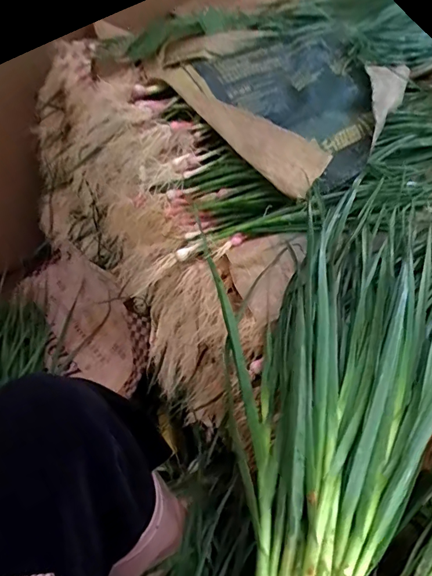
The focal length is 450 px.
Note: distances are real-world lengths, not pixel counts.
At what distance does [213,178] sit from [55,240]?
1.979ft

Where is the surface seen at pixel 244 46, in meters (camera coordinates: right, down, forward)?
(0.047, -0.408, 0.764)

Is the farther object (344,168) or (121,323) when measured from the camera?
(121,323)

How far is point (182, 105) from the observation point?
677 millimetres

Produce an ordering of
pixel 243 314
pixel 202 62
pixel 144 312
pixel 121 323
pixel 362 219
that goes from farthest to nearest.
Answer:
pixel 121 323, pixel 144 312, pixel 202 62, pixel 362 219, pixel 243 314

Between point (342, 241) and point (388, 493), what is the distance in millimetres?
355

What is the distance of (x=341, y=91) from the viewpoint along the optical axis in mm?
686

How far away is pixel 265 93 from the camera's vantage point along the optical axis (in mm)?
683

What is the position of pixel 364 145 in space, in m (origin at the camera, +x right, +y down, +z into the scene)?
(0.225, -0.215, 0.683)

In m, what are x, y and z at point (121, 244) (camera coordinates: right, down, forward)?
(-0.175, -0.080, 0.841)

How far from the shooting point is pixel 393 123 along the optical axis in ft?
2.332

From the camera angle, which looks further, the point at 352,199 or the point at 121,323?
the point at 121,323

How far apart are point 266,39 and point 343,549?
2.482 ft

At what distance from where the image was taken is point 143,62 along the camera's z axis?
0.760 m

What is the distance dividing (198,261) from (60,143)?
0.596 meters

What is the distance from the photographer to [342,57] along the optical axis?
718 mm

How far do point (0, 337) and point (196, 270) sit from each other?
491mm

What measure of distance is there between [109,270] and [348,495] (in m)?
0.739

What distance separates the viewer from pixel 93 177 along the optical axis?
76.1 cm

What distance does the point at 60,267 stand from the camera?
1.101 metres

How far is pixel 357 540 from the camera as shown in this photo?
1.034ft

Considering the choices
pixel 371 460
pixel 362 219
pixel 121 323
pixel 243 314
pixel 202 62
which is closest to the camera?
pixel 371 460

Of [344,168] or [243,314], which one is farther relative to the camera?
[344,168]
